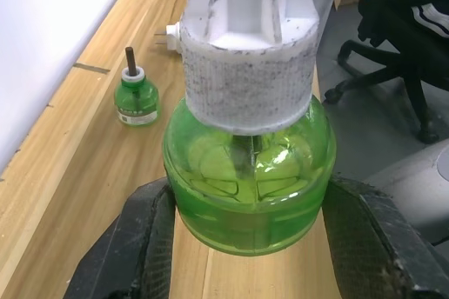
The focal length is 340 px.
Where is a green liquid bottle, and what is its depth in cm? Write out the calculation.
Location: (249, 192)
Endpoints: (169, 178), (329, 177)
Size in pixels = √((329 − 169)² + (178 − 177)²) = 160 px
Real size ≈ 3.8 cm
Depth = focal length × real size / size in pixels = 340 × 3.8 / 160 = 8.1 cm
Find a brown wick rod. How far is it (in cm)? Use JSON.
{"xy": [130, 62], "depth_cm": 31.2}
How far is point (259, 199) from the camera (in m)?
0.076
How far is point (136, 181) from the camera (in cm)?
29.6
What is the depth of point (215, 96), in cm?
6.2
